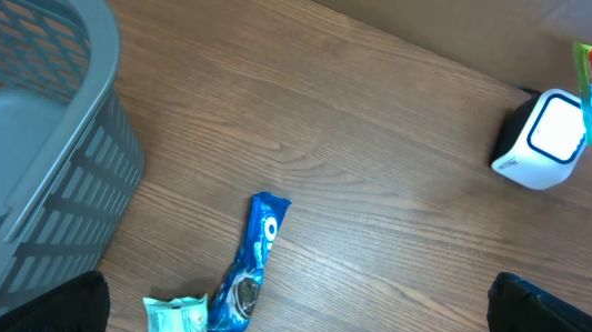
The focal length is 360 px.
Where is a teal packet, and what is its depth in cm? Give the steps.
Location: (177, 318)
Endpoints: (149, 331), (205, 329)
Size in pixels = sqrt((205 - 149)^2 + (331 - 329)^2) = 56 px
Actual size: about 6.6 cm
Distance from the camera = focal length * actual size / size in pixels = 360 * 6.6 / 56 = 42.4 cm
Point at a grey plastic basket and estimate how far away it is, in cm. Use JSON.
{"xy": [41, 162], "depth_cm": 21.4}
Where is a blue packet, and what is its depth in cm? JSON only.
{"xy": [237, 298], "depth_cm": 43.0}
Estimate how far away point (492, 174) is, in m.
0.55
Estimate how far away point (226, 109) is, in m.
0.53
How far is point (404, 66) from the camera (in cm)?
58.7
